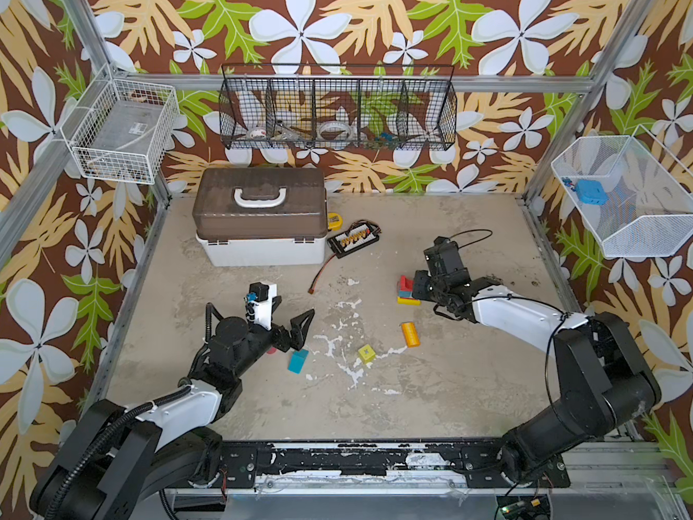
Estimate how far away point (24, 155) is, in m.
0.686
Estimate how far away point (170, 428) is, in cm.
51.4
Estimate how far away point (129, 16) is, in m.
0.846
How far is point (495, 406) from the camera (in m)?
0.834
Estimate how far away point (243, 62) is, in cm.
92.8
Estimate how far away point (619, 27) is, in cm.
85.4
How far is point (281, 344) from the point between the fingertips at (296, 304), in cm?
10.7
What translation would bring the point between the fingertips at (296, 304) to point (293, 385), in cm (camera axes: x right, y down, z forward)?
-1.0, 18.8, 2.3
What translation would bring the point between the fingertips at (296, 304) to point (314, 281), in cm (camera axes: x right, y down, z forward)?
3.4, -2.8, 18.5
